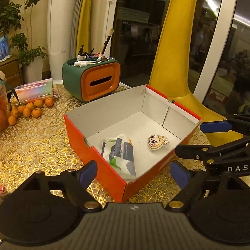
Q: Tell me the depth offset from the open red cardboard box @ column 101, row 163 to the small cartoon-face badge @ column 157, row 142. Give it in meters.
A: 0.141
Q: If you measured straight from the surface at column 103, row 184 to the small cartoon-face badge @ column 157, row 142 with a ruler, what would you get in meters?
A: 0.181
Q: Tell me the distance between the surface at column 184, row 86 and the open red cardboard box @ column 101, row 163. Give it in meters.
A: 0.523
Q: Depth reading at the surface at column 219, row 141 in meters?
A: 0.607
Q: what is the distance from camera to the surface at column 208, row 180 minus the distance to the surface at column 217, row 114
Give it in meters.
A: -0.587
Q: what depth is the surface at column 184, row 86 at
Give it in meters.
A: 0.587
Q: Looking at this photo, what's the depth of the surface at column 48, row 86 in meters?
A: 0.513
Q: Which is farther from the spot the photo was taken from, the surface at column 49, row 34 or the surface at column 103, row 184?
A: surface at column 49, row 34
